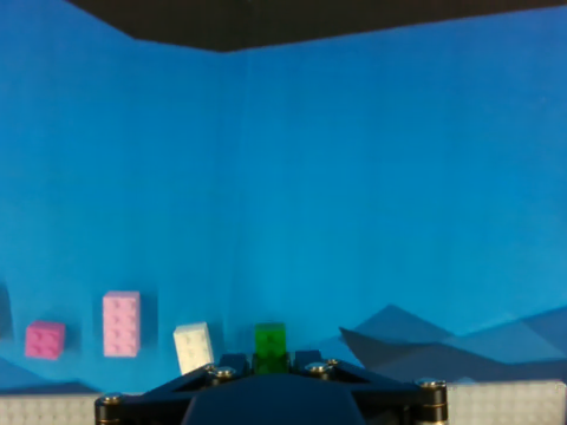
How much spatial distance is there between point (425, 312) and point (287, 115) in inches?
5.01

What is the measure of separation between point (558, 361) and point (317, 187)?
16.3 cm

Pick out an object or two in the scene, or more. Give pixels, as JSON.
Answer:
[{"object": "small green plastic Lego brick", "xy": [271, 344]}]

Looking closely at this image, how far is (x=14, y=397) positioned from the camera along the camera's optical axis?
288mm

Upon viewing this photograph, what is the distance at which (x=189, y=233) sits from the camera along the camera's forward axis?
0.275m

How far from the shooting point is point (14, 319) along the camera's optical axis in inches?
11.08

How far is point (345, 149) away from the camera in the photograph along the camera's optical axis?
27.0 centimetres

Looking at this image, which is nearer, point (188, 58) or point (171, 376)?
point (188, 58)

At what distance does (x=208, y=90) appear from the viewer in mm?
263

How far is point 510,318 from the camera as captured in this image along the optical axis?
287 mm

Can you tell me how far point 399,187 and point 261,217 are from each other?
0.072 metres

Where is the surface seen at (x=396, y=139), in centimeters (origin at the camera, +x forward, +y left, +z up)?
(27.0, -5.7, 3.6)

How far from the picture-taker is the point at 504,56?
264 millimetres

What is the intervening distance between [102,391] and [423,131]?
0.720 ft

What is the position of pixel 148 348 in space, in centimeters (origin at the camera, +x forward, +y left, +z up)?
(28.6, 7.3, -7.3)

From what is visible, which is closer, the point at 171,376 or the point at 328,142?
the point at 328,142

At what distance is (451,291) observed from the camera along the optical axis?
0.284 meters
